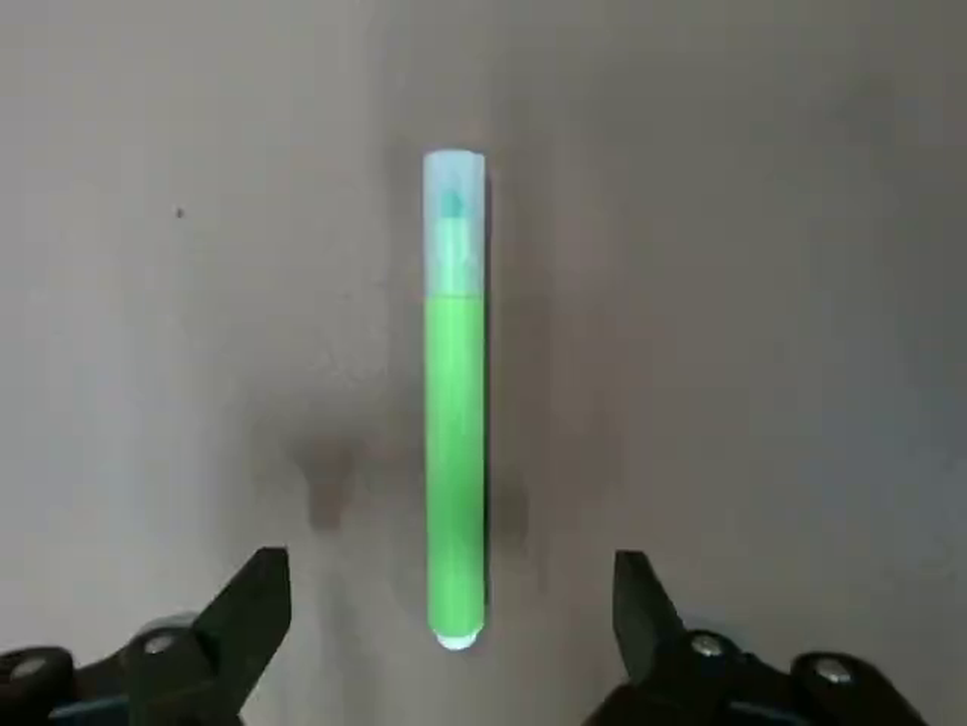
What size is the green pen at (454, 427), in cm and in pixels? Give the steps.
Physical size ≈ 13.4 cm
Edge pixels: (454, 150), (454, 649)
Apparent size = 649 - 150 = 499 px
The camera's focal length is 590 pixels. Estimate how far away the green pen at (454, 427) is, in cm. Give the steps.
Depth = focal length · physical size / apparent size = 590 · 13.4 / 499 = 15.8 cm
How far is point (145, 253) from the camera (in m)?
0.153
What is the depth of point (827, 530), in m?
0.165
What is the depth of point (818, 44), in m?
0.144
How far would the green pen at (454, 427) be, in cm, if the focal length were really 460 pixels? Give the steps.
Depth = focal length · physical size / apparent size = 460 · 13.4 / 499 = 12.4 cm
